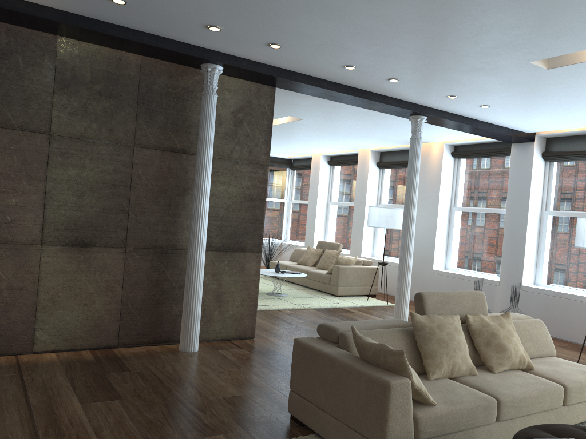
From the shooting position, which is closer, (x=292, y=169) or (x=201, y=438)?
(x=201, y=438)

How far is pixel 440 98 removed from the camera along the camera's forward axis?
6035 millimetres

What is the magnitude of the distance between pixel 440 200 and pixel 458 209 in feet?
1.16

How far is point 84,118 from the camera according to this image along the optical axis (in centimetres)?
474

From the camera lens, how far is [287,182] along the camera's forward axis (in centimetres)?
1433

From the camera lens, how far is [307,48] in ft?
15.2

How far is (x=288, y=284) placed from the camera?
10.5 metres

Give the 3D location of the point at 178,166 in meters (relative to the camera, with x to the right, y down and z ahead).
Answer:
(-1.19, -0.55, 5.25)

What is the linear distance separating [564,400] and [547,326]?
13.3 feet

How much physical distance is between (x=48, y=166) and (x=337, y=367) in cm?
320

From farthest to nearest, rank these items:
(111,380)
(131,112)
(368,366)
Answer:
(131,112) → (111,380) → (368,366)

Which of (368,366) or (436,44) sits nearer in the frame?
(368,366)

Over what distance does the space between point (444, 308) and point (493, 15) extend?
87.3 inches

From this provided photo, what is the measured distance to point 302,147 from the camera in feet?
37.6

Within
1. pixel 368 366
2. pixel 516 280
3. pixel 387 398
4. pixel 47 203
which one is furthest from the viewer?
pixel 516 280

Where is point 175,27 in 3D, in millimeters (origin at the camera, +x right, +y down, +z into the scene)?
(-1019, -1663, 4396)

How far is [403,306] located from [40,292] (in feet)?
14.1

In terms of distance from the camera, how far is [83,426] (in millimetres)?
3251

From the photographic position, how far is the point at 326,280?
961 cm

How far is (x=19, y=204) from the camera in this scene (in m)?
4.50

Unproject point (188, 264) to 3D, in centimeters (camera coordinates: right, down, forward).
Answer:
(-105, 45, 511)

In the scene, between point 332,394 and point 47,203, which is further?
point 47,203

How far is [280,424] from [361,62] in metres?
3.35
